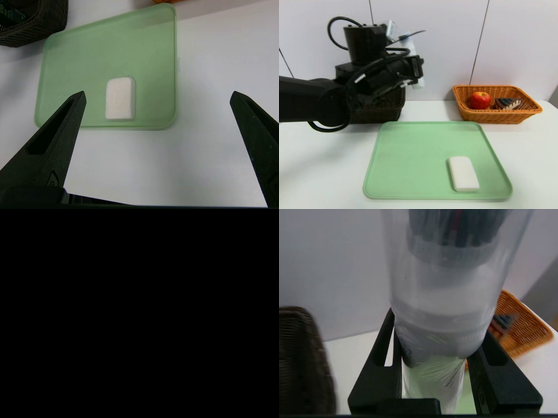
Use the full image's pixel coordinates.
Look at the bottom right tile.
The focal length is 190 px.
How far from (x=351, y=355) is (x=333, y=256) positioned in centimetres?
19.9

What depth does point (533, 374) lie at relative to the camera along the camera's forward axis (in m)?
0.465

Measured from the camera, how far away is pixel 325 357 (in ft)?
0.822

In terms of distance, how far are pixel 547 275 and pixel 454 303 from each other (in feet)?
2.471

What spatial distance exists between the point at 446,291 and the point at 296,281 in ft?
0.858

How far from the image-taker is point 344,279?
30.4 centimetres

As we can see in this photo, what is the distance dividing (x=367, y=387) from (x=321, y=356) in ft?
0.637

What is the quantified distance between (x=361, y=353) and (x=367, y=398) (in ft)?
1.052

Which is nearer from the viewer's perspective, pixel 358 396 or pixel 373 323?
pixel 358 396

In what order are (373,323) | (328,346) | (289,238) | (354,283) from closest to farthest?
(289,238) < (354,283) < (328,346) < (373,323)

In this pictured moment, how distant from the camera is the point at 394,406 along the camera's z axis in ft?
0.258

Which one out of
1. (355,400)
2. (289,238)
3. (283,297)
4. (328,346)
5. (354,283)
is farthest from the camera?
(328,346)

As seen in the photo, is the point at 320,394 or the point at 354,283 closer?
the point at 320,394

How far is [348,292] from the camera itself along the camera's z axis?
1.067 feet

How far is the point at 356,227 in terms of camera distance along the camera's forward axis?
26.1cm

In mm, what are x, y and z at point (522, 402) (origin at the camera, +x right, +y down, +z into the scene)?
(46, 39, 82)

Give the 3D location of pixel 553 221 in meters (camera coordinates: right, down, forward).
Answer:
(0.344, -0.234, 0.477)

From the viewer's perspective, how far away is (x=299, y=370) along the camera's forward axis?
31.6 cm

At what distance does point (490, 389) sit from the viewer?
0.089 meters

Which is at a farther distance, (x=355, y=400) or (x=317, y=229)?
(x=317, y=229)

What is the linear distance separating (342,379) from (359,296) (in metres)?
0.156

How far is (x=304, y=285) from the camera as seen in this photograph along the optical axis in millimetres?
279

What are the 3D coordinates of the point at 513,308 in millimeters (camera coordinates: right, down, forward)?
(268, -14, 528)
